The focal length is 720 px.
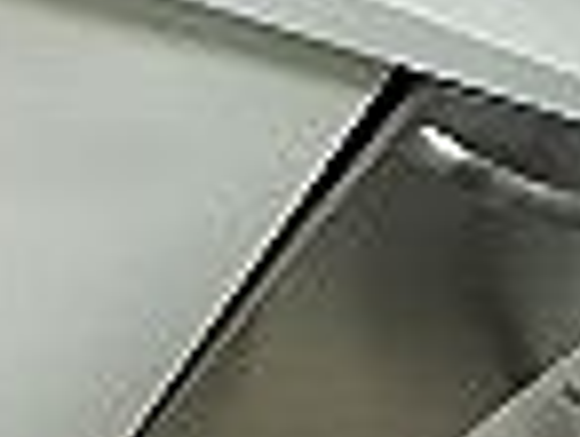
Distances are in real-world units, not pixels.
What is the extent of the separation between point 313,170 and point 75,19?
9.06 inches

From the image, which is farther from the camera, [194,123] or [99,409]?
[99,409]

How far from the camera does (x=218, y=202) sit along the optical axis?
554 millimetres

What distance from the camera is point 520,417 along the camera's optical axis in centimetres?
124.6

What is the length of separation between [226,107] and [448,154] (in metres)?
0.178

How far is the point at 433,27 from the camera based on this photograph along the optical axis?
448 mm

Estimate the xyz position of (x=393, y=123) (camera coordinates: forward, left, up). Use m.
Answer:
(0.528, -0.076, 0.071)

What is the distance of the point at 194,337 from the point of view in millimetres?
702

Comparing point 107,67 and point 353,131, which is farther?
point 353,131

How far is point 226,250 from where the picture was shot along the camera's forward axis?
1.986 feet

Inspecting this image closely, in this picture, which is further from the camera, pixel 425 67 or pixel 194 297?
pixel 194 297

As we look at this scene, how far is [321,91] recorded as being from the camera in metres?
0.498

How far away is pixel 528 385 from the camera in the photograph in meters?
1.103

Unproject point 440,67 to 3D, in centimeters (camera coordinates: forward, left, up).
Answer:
(47.4, -10.1, 10.1)

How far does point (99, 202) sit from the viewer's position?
51.3 cm

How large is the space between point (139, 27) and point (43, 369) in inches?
14.72

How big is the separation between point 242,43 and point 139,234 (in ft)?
0.607
